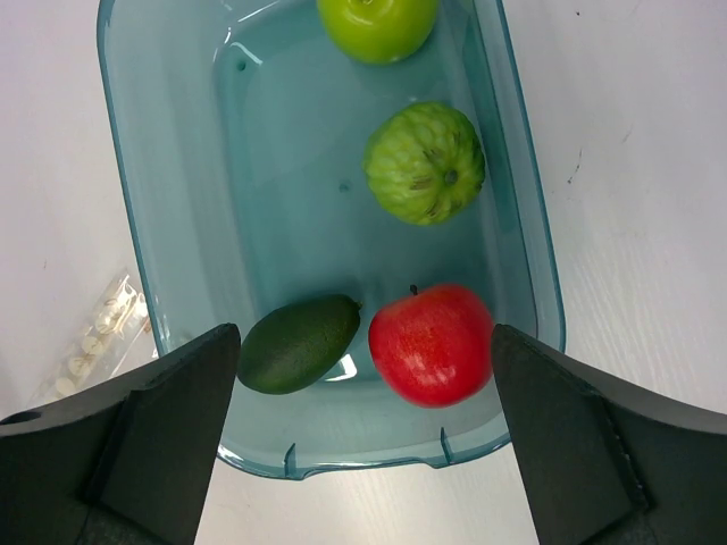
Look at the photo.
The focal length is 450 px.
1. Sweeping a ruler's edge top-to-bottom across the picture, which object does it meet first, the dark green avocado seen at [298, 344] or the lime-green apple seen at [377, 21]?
The lime-green apple.
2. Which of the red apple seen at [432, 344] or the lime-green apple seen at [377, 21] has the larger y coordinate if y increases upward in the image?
The lime-green apple.
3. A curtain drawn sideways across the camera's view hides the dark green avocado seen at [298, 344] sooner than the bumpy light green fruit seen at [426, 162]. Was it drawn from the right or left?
Left.
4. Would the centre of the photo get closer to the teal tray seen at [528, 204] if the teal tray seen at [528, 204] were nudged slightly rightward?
No.
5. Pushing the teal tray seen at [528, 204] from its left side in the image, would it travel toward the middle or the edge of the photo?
The edge.
